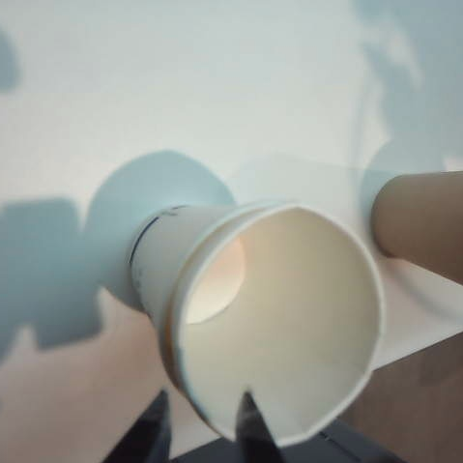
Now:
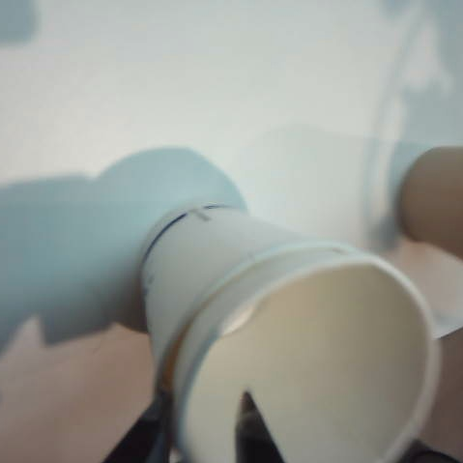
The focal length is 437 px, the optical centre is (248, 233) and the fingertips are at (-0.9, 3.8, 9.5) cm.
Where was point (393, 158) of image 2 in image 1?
[363, 184]
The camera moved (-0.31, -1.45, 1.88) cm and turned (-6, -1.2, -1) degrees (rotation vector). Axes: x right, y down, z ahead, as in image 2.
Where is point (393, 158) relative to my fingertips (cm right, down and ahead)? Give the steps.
Same point in image 1: (363, 184)
Lens distortion: small
Without the rotation = (363, 184) rotated by (6, 1.2, 1) degrees = (376, 139)
Disparity in y = 139 - 158 = -19 px
Pixels from centre = 139 - 233 = -94 px
Depth = (focal length * move down - pixels from centre * move ahead) / disparity = (437 * (-1.45) - (-94) * 1.88) / (-19) = (-633.65 - (-176.72)) / (-19) = -456.93 / (-19) = 24.0 cm
Right of the camera = (x - centre x) * depth / focal length = (393 - 248) * 24.0 / 437 = 8.0 cm
Down from the camera = (y - centre y) * depth / focal length = (158 - 233) * 24.0 / 437 = -4.1 cm
Offset = (right, down, depth) - fingertips = (8.0, -4.1, 24.0) - (-0.9, 3.8, 9.5) = (8.9, -7.9, 14.5) cm
If I closed now, would that point be between the fingertips? no
